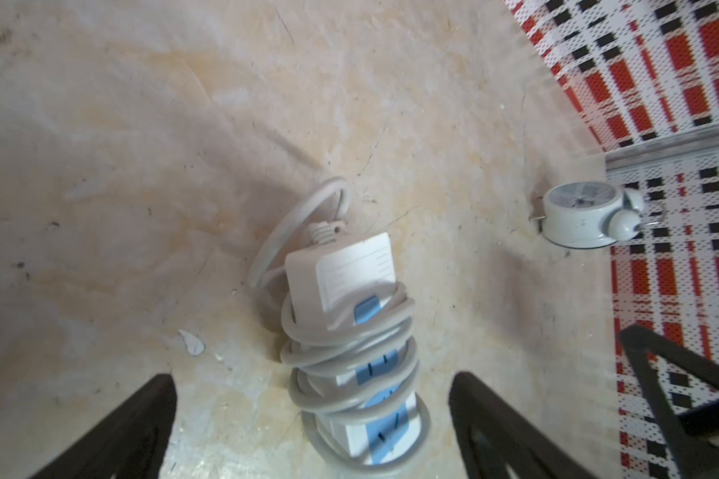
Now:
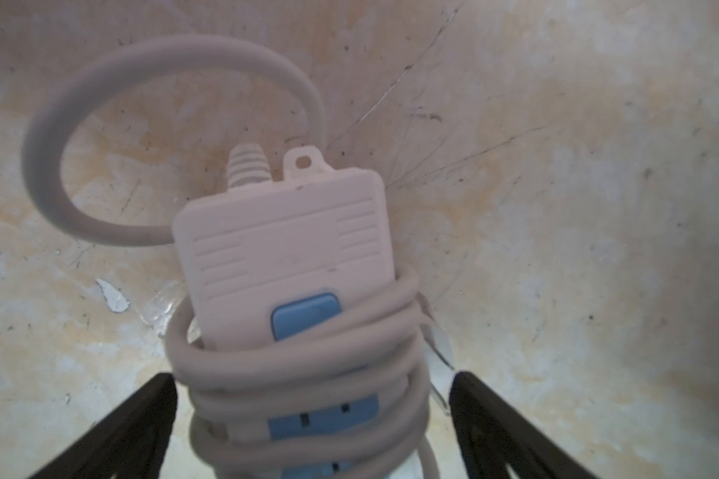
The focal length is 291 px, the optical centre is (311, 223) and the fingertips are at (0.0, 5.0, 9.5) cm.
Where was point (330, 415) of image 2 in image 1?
[379, 365]
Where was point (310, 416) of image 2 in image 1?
[372, 366]
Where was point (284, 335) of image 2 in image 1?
[360, 320]
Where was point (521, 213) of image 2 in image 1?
[417, 251]
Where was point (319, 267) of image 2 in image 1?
[371, 282]
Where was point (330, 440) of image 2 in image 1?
[385, 378]
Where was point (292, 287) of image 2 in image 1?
[363, 294]
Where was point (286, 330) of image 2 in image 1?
[360, 317]
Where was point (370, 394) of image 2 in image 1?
[394, 351]
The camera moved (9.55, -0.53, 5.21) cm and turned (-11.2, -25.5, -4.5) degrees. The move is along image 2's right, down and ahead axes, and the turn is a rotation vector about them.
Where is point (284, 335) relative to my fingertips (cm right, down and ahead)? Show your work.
Match in image 1: (360, 320)
Lens distortion: small
With the camera's turn undone = (360, 320) rotated by (11.2, 25.5, 4.5) degrees = (501, 281)
Shift in x = 501 - 284 = 217 px
Pixels from centre = 501 - 311 = 190 px
Depth = (focal length × move right - pixels from centre × move ahead) / shift = (291 × 9.55 - 190 × 5.21) / 217 = (2779.05 - 989.9) / 217 = 1789.15 / 217 = 8.2 cm
Right of the camera ≈ -0.8 cm
Down from the camera ≈ 3.0 cm
From the fingertips = (right, down, depth) - fingertips = (-0.8, 3.0, 8.2) - (0.0, 5.0, 9.5) = (-0.8, -2.0, -1.3) cm
Between the fingers? no
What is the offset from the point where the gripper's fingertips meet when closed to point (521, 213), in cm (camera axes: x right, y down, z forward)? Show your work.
Match in image 1: (417, 251)
Lens distortion: small
With the camera's turn undone = (417, 251) rotated by (11.2, 25.5, 4.5) degrees = (605, 210)
Shift in x = 605 - 521 = 84 px
Pixels from centre = 605 - 311 = 294 px
Depth = (focal length × move right - pixels from centre × move ahead) / shift = (291 × 9.55 - 294 × 5.21) / 84 = (2779.05 - 1531.74) / 84 = 1247.31 / 84 = 14.8 cm
Right of the camera = (x - centre x) × depth / focal length = (521 - 311) × 14.8 / 291 = 10.7 cm
Down from the camera = (y - centre y) × depth / focal length = (213 - 223) × 14.8 / 291 = -0.5 cm
From the fingertips = (right, down, depth) - fingertips = (10.7, -0.5, 14.8) - (0.0, 5.0, 9.5) = (10.7, -5.5, 5.3) cm
Between the fingers? no
